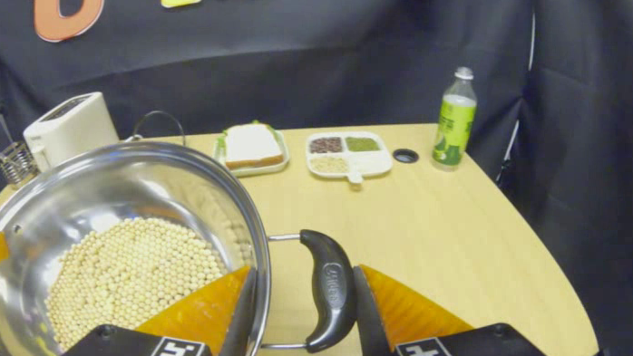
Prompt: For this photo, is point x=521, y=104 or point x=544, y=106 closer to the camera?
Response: point x=544, y=106

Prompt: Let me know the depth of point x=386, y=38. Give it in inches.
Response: 27.2in

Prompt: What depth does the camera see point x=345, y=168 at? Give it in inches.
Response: 21.0in

